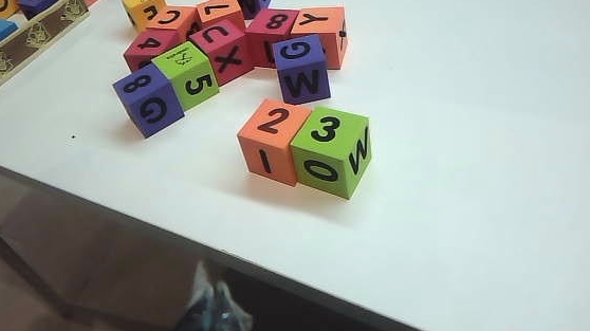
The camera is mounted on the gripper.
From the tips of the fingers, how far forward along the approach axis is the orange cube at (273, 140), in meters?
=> Approx. 0.272 m
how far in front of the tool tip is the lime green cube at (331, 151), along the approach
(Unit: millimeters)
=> Approx. 249 mm
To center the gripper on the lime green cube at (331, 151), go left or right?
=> Right
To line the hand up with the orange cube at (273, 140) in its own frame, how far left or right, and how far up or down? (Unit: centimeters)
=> Right: 1.6 cm / down: 15.2 cm
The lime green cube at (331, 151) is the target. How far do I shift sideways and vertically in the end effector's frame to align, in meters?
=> Right: 0.063 m / down: 0.147 m
